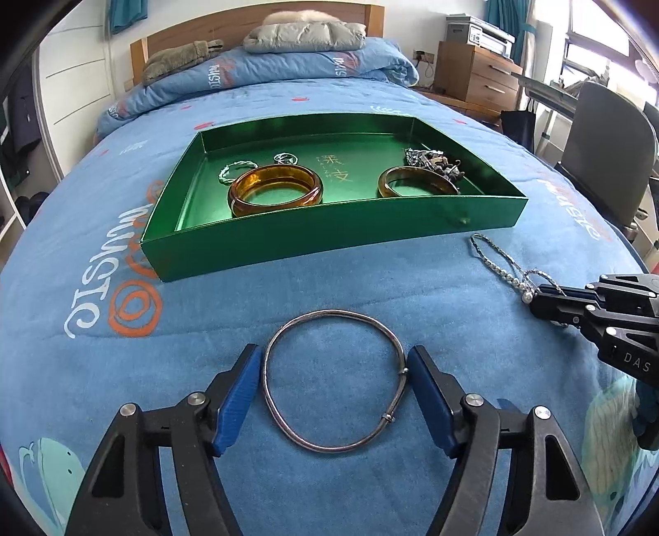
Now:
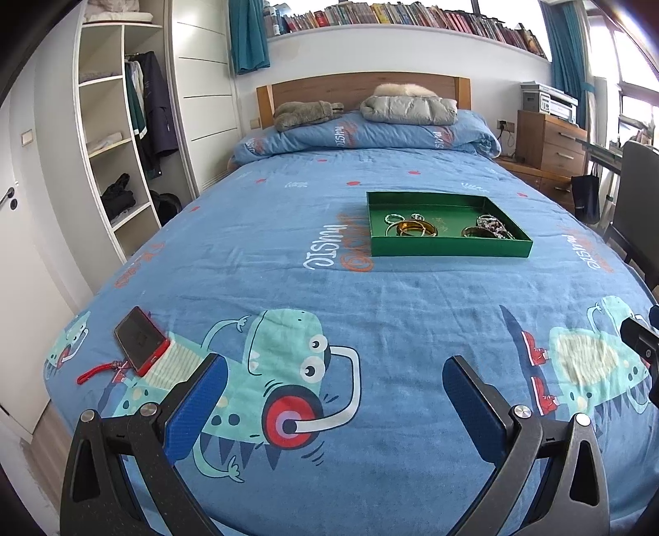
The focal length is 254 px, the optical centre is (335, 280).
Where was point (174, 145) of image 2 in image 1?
[36, 135]
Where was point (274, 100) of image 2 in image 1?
[149, 53]
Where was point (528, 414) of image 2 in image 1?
on the gripper
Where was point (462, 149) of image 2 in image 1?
[370, 77]
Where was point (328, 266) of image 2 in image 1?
[90, 326]
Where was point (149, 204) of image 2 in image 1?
[16, 216]
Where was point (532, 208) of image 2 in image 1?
[481, 138]
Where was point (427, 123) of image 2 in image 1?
[326, 49]
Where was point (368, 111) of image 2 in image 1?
[250, 42]
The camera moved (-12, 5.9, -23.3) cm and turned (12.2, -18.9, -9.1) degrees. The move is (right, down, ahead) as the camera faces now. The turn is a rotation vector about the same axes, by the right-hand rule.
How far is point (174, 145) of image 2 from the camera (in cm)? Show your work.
Match in image 1: (36, 135)
Lens distortion: too large to triangulate
Depth ≈ 109.2 cm
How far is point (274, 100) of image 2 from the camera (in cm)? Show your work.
Match in image 1: (149, 53)
Lens distortion: too large to triangulate
Depth ≈ 151.1 cm
